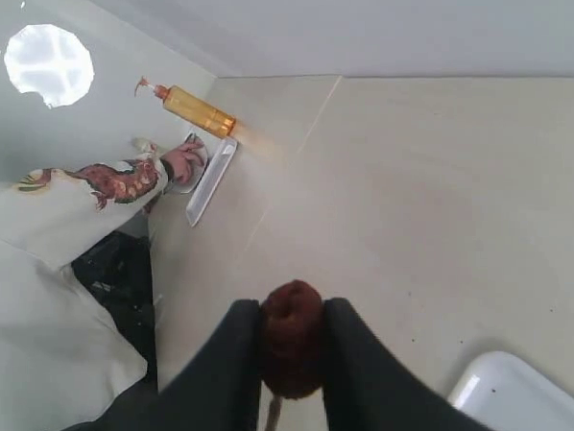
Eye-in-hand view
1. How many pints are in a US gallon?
There are 8 pints in a US gallon.
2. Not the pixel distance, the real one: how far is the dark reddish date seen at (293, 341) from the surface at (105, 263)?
approx. 151.8 centimetres
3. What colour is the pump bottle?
Amber orange
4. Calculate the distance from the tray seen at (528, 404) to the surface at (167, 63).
approx. 153.2 centimetres
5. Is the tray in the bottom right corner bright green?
No, the tray in the bottom right corner is white.
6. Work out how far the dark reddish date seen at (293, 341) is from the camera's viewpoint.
approx. 10.3 centimetres
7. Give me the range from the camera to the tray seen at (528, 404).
approx. 31.4 centimetres
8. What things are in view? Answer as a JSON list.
["dark reddish wrinkled object", "gripper fingers", "pump bottle", "white tray", "narrow white object", "white printed fabric", "black fabric", "table"]
